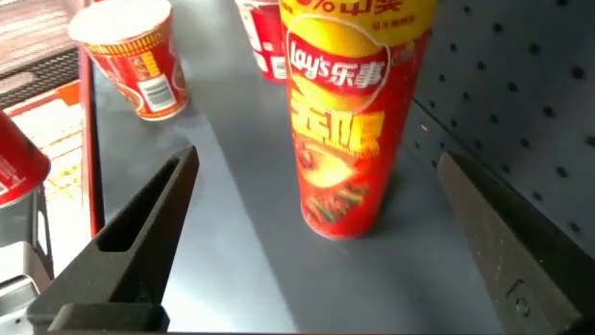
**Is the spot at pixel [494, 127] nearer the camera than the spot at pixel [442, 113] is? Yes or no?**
yes

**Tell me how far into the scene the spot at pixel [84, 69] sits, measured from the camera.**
42.9 centimeters

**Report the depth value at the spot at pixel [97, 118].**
36.8 centimeters

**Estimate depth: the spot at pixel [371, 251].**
26.1 centimeters

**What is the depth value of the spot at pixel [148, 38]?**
28.3 centimeters

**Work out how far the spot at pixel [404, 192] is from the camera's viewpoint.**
29.3 centimeters

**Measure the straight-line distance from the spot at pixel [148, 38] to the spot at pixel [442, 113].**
26.3 centimeters

